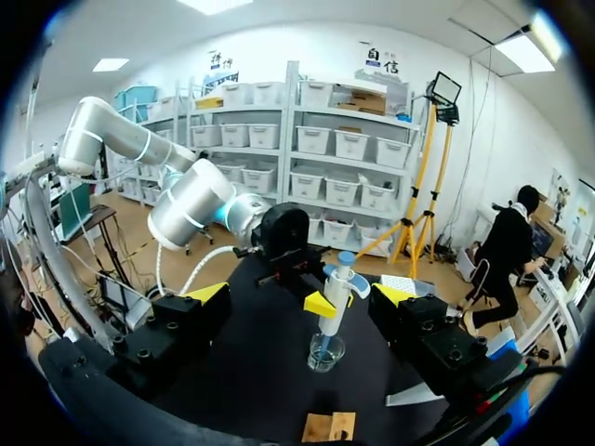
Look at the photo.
Of the spot at (340, 163) and the pipette seen at (337, 295), nearest the camera position is the pipette seen at (337, 295).
The segment joining the spot at (260, 151) and the pipette seen at (337, 295) has a length of 1.70 meters.
Relative to the camera, the spot at (260, 81) sits at a depth of 1.86 meters.
The spot at (260, 151) sits 1.71 meters from the camera.
The spot at (146, 249) lies at roughly 1.65 meters from the camera.
The spot at (447, 147) and the spot at (172, 131) are 2.97 meters apart.
